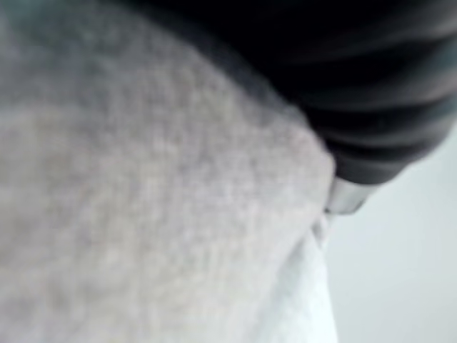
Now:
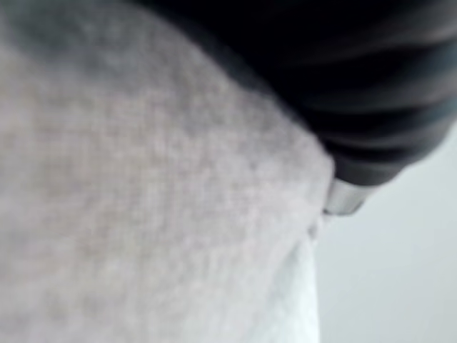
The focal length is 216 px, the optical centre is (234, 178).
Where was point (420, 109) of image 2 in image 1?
on the gripper
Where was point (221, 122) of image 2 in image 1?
moved
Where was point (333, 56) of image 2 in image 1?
on the gripper
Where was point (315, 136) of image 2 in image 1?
on the gripper
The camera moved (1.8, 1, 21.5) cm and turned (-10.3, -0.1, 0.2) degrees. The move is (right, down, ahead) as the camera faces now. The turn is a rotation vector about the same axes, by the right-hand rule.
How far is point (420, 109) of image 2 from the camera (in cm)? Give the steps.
In image 1: it moves with the camera, so can't triangulate
Estimated depth: about 5.4 cm
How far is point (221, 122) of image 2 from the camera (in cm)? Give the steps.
In image 1: it moved, so can't triangulate
Estimated depth: about 5.3 cm
